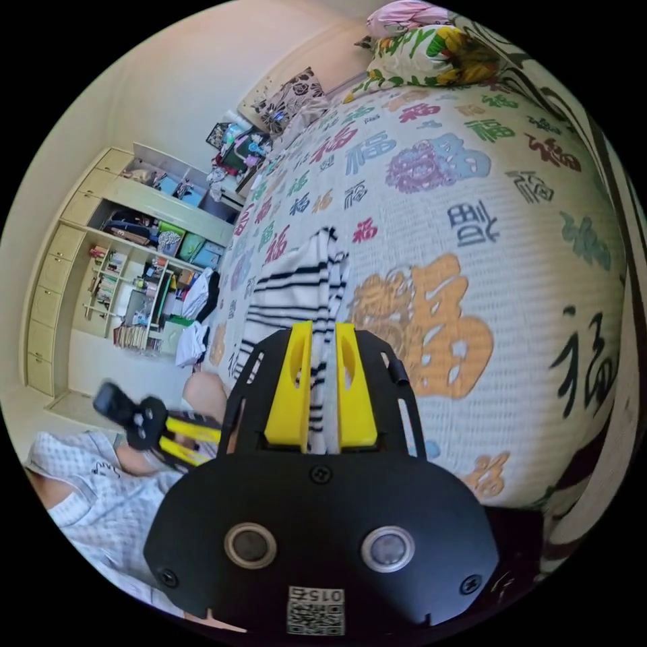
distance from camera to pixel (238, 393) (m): 0.073
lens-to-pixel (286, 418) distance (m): 0.065
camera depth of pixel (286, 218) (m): 0.425
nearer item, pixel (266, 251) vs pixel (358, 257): pixel (358, 257)
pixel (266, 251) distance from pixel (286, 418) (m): 0.481
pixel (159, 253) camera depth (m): 1.506
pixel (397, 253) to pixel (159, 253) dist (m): 2.373
